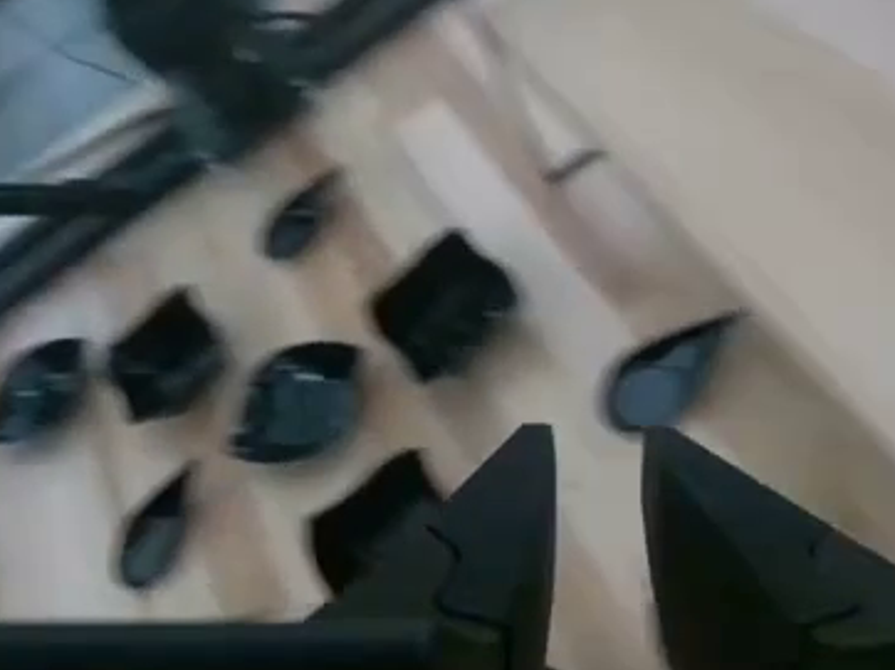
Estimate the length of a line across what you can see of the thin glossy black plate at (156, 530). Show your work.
Physical size ≈ 7.6 cm
Edges: (136, 589), (173, 479)
Apparent size = sqrt((173 - 136)^2 + (589 - 479)^2) = 116 px
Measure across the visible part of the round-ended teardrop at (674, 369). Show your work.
Physical size ≈ 4.1 cm
Edges: (649, 344), (698, 393)
Apparent size = sqrt((698 - 649)^2 + (393 - 344)^2) = 69 px
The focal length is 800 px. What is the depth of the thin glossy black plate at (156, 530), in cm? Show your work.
Distance = focal length * physical size / apparent size = 800 * 7.6 / 116 = 52.4 cm
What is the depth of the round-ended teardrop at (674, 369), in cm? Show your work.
Distance = focal length * physical size / apparent size = 800 * 4.1 / 69 = 47.5 cm
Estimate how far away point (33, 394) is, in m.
0.630
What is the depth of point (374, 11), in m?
0.736
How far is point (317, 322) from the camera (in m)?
0.587
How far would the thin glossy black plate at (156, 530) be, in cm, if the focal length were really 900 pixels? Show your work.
Distance = focal length * physical size / apparent size = 900 * 7.6 / 116 = 59.0 cm
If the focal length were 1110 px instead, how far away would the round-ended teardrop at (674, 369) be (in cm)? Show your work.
Distance = focal length * physical size / apparent size = 1110 * 4.1 / 69 = 66.0 cm
